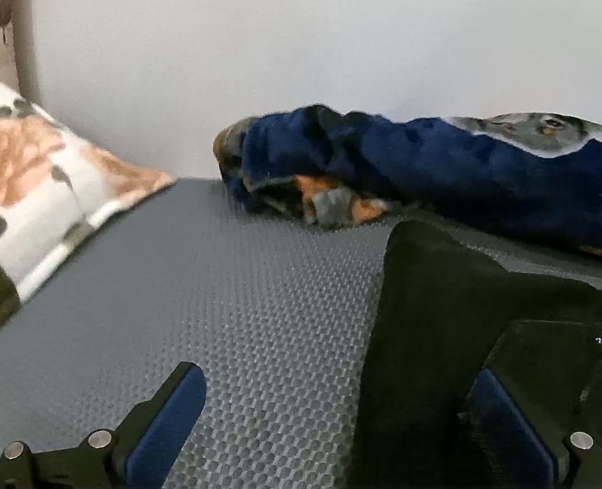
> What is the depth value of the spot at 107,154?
329 millimeters.
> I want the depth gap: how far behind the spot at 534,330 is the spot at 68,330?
51 millimeters.
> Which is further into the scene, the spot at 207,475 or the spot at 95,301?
The spot at 95,301.
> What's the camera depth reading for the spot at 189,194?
340 millimeters.
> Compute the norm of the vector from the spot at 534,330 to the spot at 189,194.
316 millimeters.
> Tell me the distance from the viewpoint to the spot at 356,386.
158 millimeters.
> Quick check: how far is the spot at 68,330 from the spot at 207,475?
142 millimeters.
